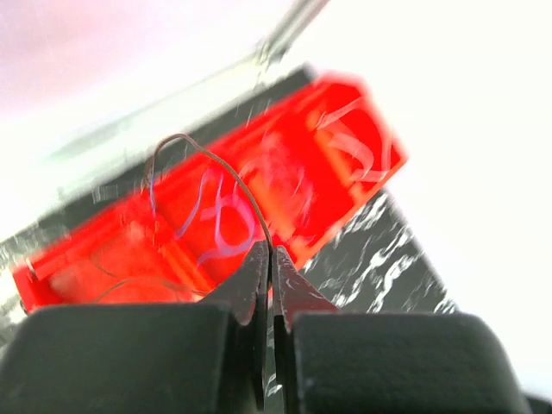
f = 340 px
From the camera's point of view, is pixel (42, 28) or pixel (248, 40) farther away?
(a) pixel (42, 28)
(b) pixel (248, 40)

b

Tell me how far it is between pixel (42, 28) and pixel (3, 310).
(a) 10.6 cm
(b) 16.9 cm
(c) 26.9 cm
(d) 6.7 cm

c

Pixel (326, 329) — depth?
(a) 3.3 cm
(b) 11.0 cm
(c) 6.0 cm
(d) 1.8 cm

a

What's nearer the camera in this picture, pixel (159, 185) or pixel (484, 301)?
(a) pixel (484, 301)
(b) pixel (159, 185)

b

